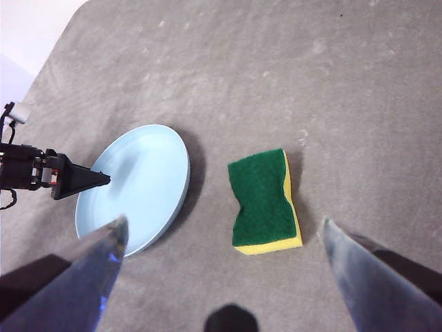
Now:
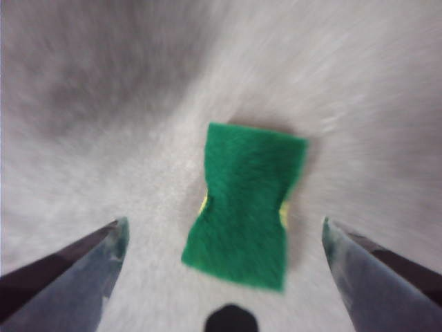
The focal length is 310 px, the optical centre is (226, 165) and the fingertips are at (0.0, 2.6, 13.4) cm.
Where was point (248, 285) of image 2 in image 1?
[274, 239]
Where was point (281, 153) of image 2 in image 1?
[271, 160]
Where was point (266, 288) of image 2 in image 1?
[285, 236]
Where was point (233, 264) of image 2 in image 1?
[262, 231]
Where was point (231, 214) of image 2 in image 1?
[253, 205]
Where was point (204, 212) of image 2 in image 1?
[239, 213]
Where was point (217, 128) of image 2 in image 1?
[232, 164]
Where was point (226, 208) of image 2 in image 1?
[249, 204]
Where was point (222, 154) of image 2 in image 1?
[239, 176]
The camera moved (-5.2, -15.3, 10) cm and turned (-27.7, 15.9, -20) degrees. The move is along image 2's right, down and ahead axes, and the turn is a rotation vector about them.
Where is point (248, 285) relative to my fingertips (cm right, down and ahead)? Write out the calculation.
Same point in image 1: (274, 239)
Lens distortion: small
Corrected for the turn = (274, 239) rotated by (27.7, -15.9, 20) degrees = (186, 85)
Disparity in y = 85 - 285 = -200 px
Pixels from centre = 85 - 165 = -80 px
Depth = (focal length * move down - pixels from centre * move ahead) / disparity = (310 * (-15.3) - (-80) * 10) / (-200) = (-4743 - (-800)) / (-200) = -3943 / (-200) = 19.7 cm
Right of the camera = (x - centre x) * depth / focal length = (248 - 226) * 19.7 / 310 = 1.4 cm
Down from the camera = (y - centre y) * depth / focal length = (285 - 165) * 19.7 / 310 = 7.6 cm
Offset = (right, down, depth) - fingertips = (1.4, 7.6, 19.7) - (0.0, 2.6, 13.4) = (1.4, 5.0, 6.3) cm
Would the fingertips close on that exact spot? no
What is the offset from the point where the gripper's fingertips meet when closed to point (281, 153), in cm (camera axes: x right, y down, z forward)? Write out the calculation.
Same point in image 1: (271, 160)
Lens distortion: small
Corrected for the turn = (271, 160) rotated by (27.7, -15.9, 20) degrees = (212, 1)
Disparity in y = 1 - 153 = -152 px
Pixels from centre = 1 - 165 = -164 px
Depth = (focal length * move down - pixels from centre * move ahead) / disparity = (310 * (-15.3) - (-164) * 10) / (-152) = (-4743 - (-1640)) / (-152) = -3103 / (-152) = 20.4 cm
Right of the camera = (x - centre x) * depth / focal length = (281 - 226) * 20.4 / 310 = 3.6 cm
Down from the camera = (y - centre y) * depth / focal length = (153 - 165) * 20.4 / 310 = -0.8 cm
Offset = (right, down, depth) - fingertips = (3.6, -0.8, 20.4) - (0.0, 2.6, 13.4) = (3.6, -3.4, 7.0) cm
Would the fingertips close on that exact spot? no
